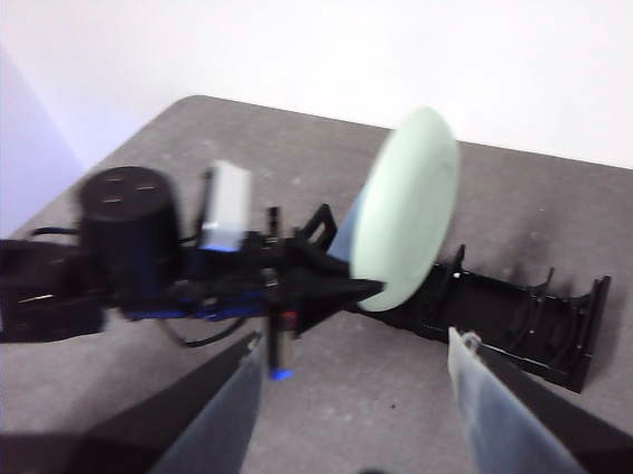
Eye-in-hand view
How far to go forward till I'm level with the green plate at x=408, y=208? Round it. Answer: 0.32 m
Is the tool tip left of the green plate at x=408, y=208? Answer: yep
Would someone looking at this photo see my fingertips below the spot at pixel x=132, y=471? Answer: nope
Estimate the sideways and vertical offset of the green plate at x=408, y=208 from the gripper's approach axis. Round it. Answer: 0.04 m to the right, 0.06 m down
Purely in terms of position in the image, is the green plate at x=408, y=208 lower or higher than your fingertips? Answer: higher
